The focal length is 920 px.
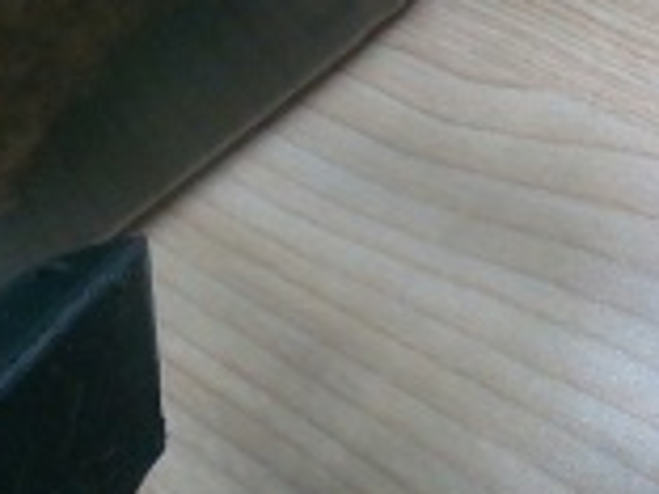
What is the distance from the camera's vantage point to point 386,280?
0.141 meters

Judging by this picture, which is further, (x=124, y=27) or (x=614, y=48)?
(x=614, y=48)

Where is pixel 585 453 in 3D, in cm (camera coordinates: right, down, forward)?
(3.4, 2.7, 11.7)

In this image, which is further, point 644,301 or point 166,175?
point 166,175

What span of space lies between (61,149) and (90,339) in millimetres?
49

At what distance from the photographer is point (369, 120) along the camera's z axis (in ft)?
0.527

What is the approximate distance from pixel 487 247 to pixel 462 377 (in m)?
0.022

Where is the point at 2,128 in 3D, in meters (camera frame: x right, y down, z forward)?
(-0.039, -0.014, 0.115)

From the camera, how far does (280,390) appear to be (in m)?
0.135

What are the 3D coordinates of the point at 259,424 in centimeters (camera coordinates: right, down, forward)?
(-1.0, 2.5, 13.3)

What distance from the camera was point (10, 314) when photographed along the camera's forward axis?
82mm

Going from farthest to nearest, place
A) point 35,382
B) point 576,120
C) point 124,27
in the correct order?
point 576,120 > point 124,27 > point 35,382

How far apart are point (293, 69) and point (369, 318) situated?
0.163ft

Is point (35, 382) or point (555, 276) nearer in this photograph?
point (35, 382)

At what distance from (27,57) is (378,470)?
68mm

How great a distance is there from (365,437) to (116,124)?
56 millimetres

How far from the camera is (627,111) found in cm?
14.6

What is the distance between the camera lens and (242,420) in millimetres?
135

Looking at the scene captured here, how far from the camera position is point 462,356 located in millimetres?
130

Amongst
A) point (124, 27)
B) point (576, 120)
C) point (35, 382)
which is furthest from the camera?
point (576, 120)

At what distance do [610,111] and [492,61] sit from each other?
0.080ft

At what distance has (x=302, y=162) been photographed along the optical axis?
16.0cm

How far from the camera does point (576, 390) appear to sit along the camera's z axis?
4.81 inches
